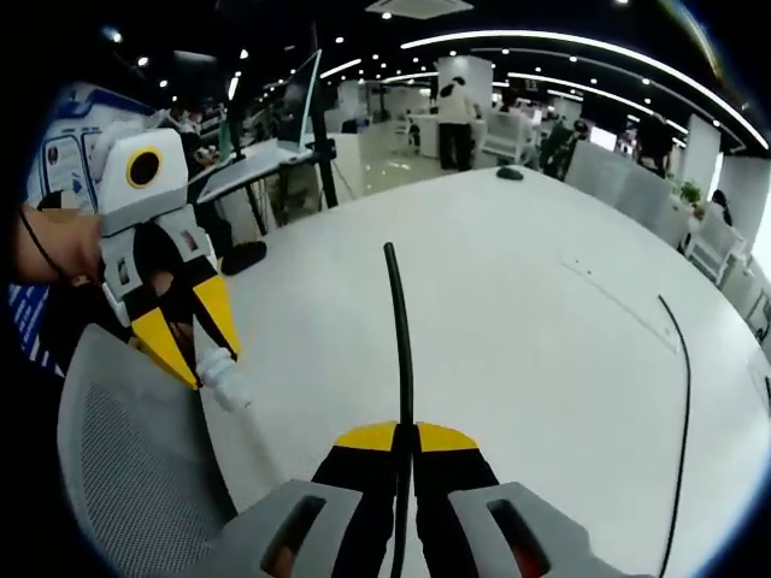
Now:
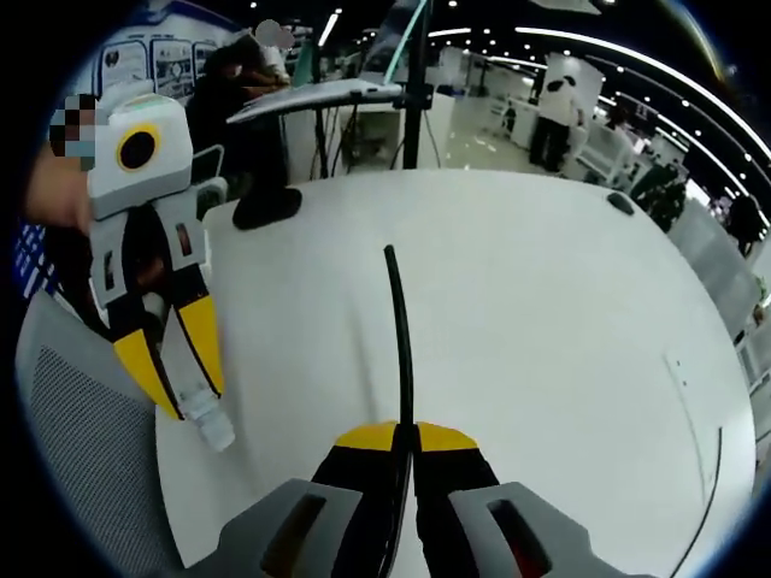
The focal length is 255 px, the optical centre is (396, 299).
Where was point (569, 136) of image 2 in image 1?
[471, 132]
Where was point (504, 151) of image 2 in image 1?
[417, 165]
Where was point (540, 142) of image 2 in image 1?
[447, 147]
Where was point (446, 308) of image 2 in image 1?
[374, 276]
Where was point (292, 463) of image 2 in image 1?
[308, 375]
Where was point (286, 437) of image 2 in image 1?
[301, 364]
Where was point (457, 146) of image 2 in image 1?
[375, 175]
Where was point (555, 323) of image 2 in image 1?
[449, 263]
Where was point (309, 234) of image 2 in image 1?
[279, 265]
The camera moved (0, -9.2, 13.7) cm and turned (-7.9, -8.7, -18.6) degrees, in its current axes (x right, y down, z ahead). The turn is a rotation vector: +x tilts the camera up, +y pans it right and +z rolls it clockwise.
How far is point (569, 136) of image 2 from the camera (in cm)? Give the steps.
Same point in image 1: (471, 132)
Lens distortion: too large to triangulate
Depth ≈ 200.2 cm
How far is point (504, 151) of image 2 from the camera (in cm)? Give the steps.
Same point in image 1: (417, 165)
Lens distortion: too large to triangulate
Depth ≈ 287.7 cm
